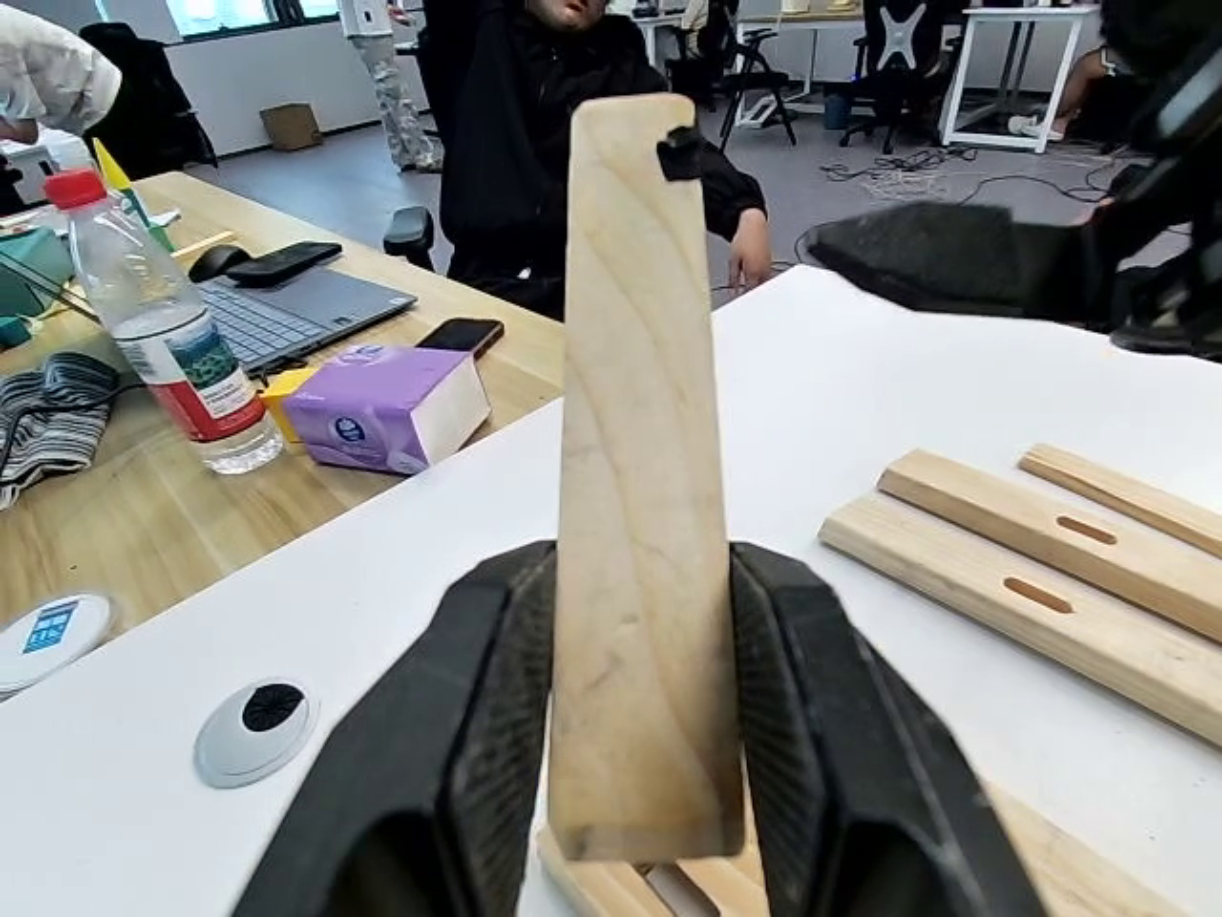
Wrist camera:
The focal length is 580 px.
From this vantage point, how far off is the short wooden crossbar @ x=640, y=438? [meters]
0.097 meters
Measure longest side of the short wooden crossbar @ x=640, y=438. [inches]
5.4 inches
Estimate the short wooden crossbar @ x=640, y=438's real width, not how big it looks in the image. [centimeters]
2.6 centimeters
